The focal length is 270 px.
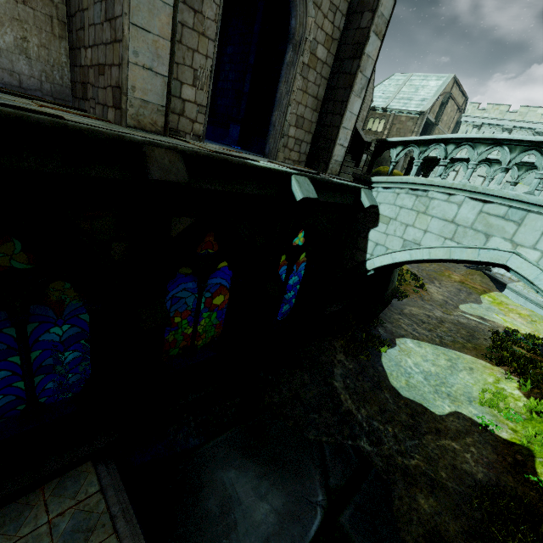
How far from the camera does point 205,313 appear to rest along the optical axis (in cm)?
2975

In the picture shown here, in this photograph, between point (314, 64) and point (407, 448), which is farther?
point (314, 64)

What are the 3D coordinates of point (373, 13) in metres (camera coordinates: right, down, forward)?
(2.97, -7.47, 7.88)

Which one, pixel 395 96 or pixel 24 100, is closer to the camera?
pixel 24 100

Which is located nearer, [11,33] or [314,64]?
[11,33]

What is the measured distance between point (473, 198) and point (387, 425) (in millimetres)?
6884

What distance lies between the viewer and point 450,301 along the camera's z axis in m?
19.0

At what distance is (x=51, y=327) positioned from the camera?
49.7 feet

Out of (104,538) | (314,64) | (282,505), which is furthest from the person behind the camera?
(314,64)

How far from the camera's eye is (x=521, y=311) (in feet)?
63.2

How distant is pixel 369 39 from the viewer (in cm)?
809

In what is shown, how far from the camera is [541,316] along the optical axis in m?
18.8

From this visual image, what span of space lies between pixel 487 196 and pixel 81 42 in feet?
32.7

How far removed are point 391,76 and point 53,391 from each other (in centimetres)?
5615

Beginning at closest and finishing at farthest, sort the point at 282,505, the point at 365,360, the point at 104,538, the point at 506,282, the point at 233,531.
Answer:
1. the point at 104,538
2. the point at 233,531
3. the point at 282,505
4. the point at 365,360
5. the point at 506,282

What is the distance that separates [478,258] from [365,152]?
6564 mm

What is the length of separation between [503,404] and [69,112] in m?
14.7

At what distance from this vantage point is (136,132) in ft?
14.3

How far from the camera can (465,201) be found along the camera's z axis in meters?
7.03

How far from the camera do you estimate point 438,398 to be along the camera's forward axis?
9.70m

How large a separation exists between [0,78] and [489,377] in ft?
57.8

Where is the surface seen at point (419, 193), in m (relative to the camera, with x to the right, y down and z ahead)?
(4.22, -2.21, 7.75)

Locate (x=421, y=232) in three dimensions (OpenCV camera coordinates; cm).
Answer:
(432, -114, 783)
